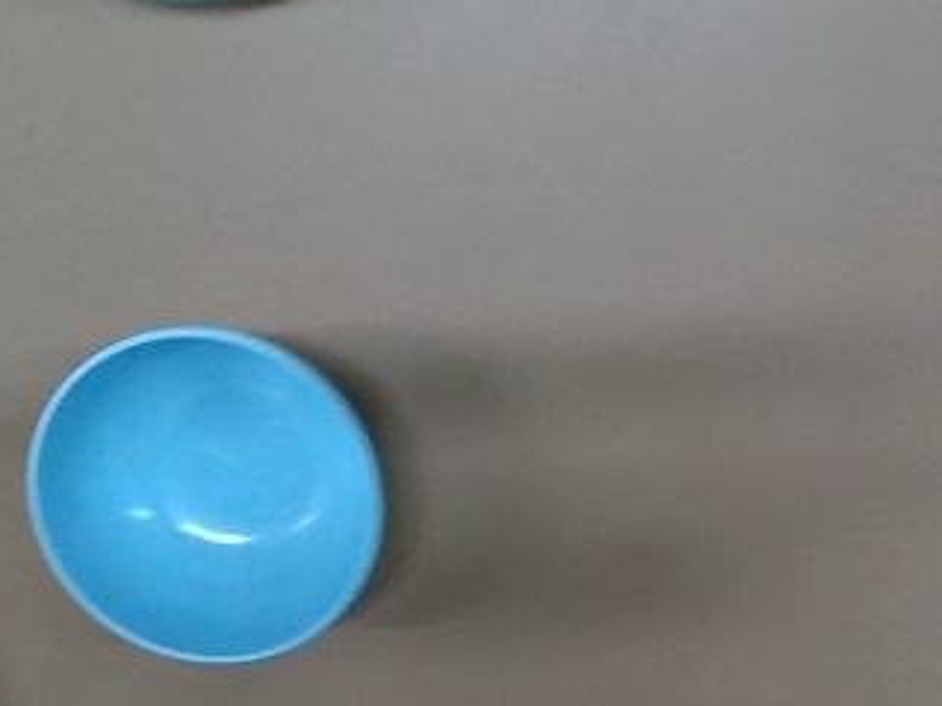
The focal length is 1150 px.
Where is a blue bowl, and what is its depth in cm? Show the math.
Pixel: (202, 471)
Endpoints: (28, 494), (382, 494)
Size in pixels = 382 - 28 = 354 px
True size: about 13.6 cm
Distance = focal length * true size / size in pixels = 1150 * 13.6 / 354 = 44.2 cm
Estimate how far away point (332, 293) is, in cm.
46.2
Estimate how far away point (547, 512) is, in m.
0.49
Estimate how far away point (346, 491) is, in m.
0.47
